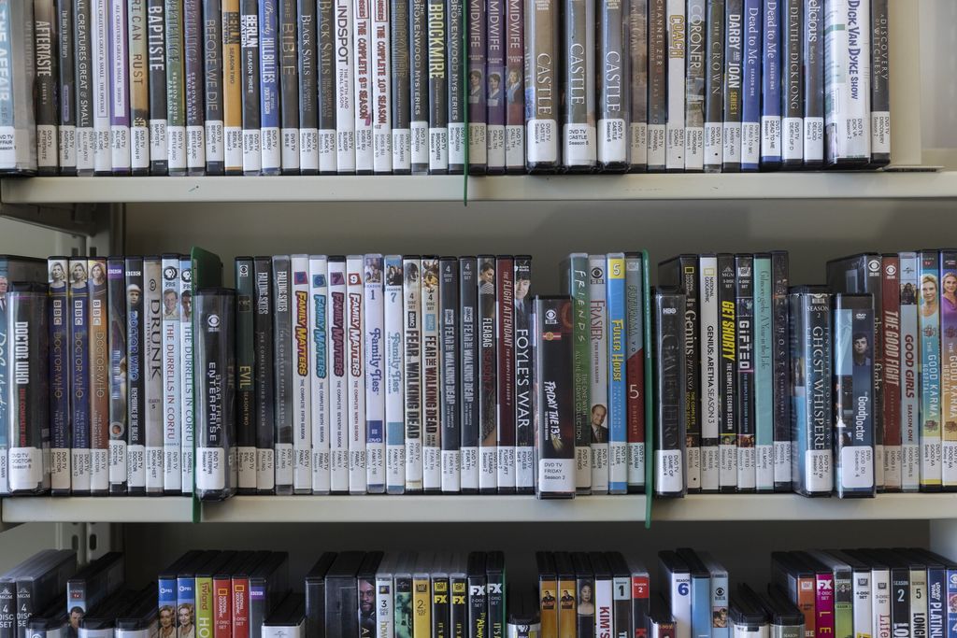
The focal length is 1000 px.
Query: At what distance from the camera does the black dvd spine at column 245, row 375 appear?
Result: Approximately 80.2 cm.
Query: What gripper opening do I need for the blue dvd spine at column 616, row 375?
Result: Approximately 1.2 cm.
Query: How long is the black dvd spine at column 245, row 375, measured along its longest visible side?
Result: Approximately 18.9 cm.
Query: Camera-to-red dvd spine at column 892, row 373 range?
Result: Approximately 80.1 cm.
